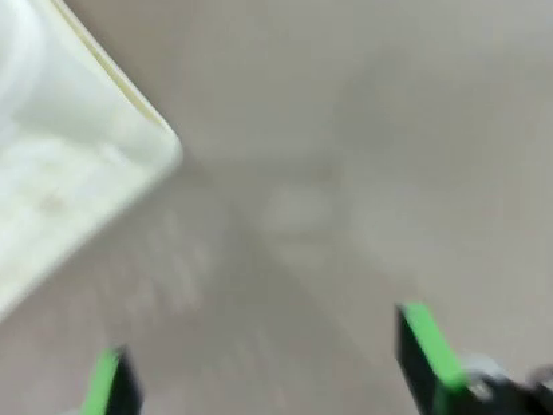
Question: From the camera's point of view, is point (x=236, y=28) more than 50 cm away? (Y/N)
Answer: N

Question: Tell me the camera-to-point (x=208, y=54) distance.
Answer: 24.8 cm

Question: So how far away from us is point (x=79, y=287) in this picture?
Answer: 24.4 cm

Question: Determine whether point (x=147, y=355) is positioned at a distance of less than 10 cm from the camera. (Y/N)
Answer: N

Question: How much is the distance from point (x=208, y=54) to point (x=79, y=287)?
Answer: 14.3 cm

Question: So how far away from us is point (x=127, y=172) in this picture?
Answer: 23.1 cm

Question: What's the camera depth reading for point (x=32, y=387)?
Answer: 24.2 cm

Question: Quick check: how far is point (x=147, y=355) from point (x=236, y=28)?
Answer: 18.2 cm

